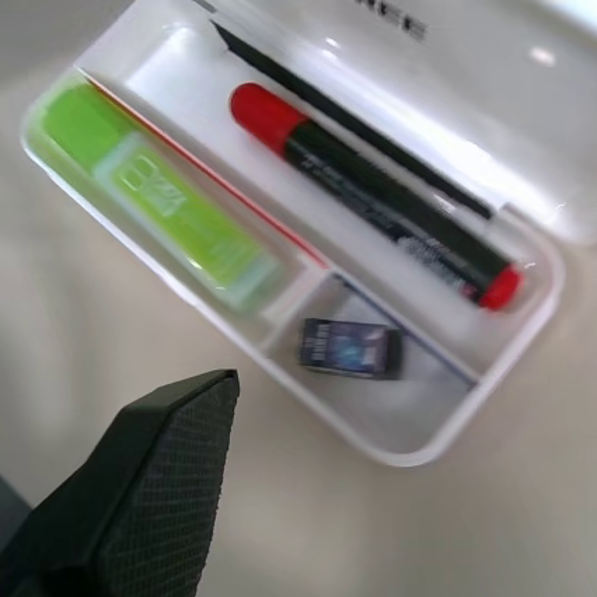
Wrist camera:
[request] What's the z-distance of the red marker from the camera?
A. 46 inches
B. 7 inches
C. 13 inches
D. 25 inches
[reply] B
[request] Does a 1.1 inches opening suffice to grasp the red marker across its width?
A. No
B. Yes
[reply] B
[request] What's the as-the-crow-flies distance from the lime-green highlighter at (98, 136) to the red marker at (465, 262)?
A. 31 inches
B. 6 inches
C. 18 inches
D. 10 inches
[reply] B
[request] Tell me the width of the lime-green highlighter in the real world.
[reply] 1 inch
